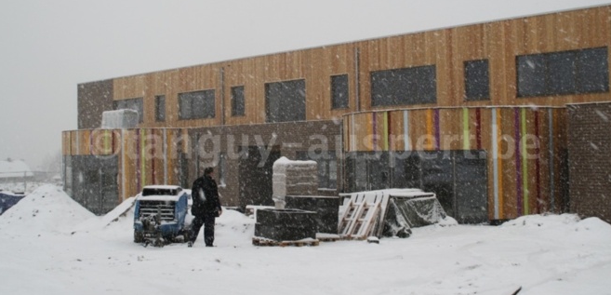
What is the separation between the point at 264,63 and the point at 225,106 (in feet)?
10.3

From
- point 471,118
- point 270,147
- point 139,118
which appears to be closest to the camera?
point 471,118

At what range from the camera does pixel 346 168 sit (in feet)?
67.4

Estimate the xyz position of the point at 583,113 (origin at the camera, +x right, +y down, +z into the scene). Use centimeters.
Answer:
(815, -98, 1723)

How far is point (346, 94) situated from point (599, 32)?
978 centimetres

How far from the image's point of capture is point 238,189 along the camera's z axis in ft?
90.7

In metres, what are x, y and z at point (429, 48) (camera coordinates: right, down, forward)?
(4.64, -3.70, 22.19)

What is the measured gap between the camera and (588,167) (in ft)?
55.9

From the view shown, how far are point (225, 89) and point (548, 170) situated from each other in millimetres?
16206

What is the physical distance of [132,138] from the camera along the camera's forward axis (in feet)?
89.8

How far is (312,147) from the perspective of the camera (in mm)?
24892

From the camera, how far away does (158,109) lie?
106ft

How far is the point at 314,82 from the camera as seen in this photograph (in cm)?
2561

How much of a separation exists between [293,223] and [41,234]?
798 cm

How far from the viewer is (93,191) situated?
27.6 metres

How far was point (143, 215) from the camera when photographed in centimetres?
1508

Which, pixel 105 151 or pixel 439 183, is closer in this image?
pixel 439 183

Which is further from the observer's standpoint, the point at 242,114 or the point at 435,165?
the point at 242,114

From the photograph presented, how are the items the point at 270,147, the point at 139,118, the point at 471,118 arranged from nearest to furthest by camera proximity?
the point at 471,118 < the point at 270,147 < the point at 139,118

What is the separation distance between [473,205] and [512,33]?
659 centimetres

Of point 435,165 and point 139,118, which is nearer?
point 435,165

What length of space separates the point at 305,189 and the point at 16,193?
1669 centimetres

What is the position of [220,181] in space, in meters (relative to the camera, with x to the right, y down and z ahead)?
(-4.05, 1.65, 28.56)
